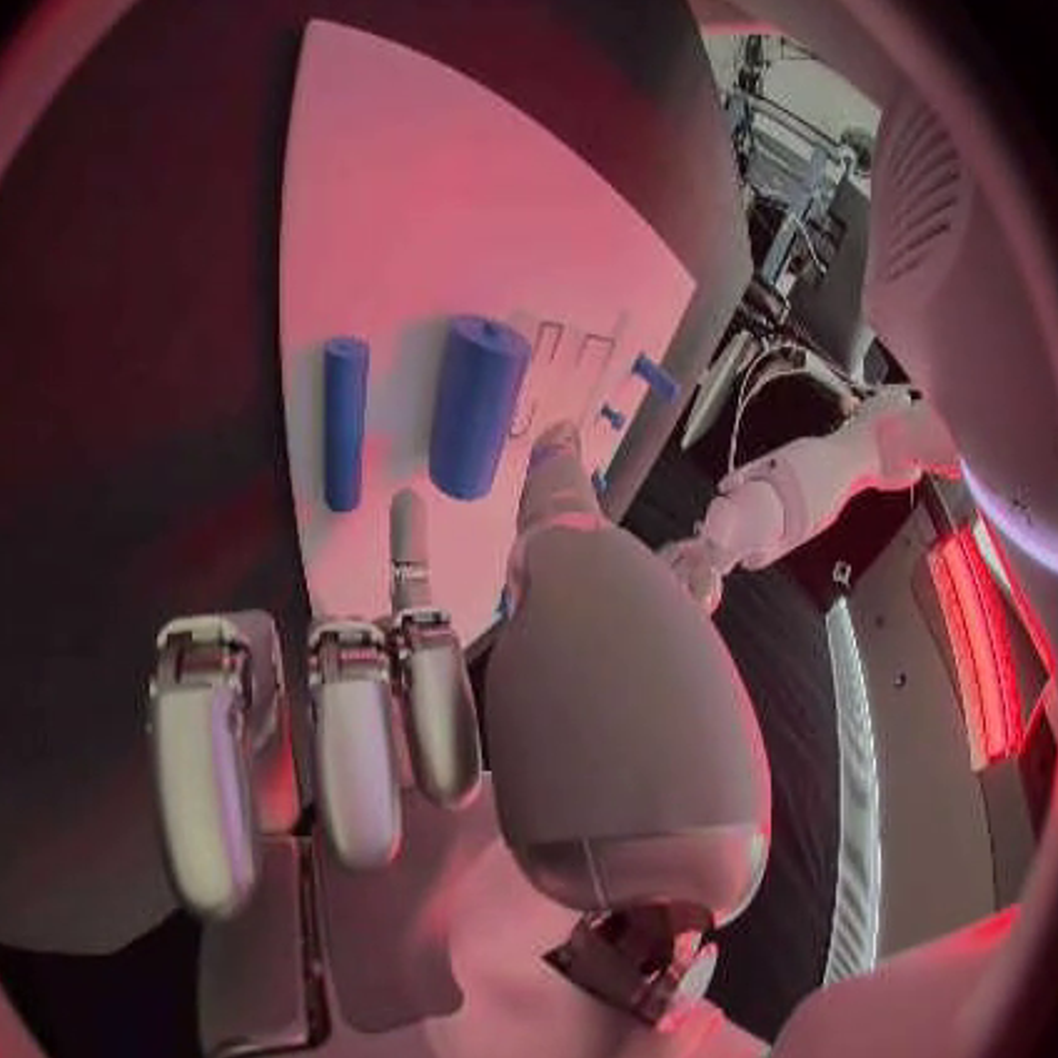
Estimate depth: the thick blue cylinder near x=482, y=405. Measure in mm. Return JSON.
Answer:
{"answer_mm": 123}
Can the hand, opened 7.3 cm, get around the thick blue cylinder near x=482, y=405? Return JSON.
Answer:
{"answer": true}
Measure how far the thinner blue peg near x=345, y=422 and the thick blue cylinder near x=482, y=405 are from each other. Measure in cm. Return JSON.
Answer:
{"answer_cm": 5.2}
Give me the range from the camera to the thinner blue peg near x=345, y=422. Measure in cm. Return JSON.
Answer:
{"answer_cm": 9.8}
